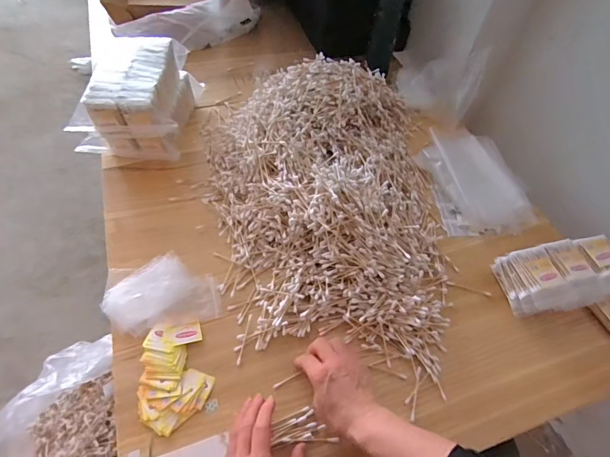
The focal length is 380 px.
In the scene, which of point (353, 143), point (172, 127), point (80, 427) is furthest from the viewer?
point (80, 427)

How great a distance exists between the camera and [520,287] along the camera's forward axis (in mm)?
528

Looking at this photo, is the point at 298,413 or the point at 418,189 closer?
the point at 298,413

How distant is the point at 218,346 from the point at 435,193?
45.1 centimetres

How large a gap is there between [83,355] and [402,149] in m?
0.755

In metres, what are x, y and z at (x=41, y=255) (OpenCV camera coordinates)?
(-0.778, 0.080, 1.118)

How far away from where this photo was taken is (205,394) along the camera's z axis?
0.477 meters

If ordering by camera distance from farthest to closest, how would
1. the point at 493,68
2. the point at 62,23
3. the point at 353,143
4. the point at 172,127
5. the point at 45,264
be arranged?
the point at 62,23
the point at 45,264
the point at 493,68
the point at 353,143
the point at 172,127

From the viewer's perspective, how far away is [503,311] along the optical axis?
54.9 centimetres

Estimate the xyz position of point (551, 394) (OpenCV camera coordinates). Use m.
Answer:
(0.312, 0.210, 0.478)

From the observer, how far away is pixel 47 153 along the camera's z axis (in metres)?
1.462

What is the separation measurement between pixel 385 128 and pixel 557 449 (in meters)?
0.758

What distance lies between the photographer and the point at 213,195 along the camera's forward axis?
65.6 centimetres

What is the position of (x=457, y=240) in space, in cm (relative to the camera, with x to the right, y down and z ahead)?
(26.2, 2.1, 65.0)

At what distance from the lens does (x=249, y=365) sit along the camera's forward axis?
503mm

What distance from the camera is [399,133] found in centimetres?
74.6

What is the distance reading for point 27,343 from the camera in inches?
40.66

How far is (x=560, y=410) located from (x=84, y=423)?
2.740 feet

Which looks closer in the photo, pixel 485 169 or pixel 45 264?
pixel 485 169

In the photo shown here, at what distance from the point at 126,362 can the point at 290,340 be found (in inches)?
8.44

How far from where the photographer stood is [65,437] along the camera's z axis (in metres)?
0.750

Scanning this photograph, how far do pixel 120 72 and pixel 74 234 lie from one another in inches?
29.80

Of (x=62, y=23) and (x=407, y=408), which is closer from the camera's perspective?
(x=407, y=408)
